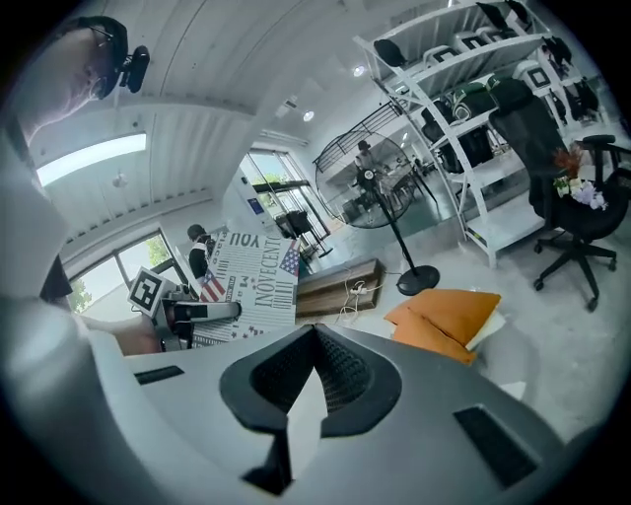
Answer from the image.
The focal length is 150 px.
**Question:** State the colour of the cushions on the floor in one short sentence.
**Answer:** The cushions are orange.

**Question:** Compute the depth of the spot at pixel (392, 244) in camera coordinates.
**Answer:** The range from the camera to the spot at pixel (392, 244) is 1.66 m.

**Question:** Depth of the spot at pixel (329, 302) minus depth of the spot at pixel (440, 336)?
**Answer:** Relative to the spot at pixel (440, 336), the spot at pixel (329, 302) is further back by 1.35 m.

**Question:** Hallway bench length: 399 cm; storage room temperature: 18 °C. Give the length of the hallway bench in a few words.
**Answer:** 399 cm

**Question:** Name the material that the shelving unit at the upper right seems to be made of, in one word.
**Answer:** Metal

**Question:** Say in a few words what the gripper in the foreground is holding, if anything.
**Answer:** Nothing clearly visible

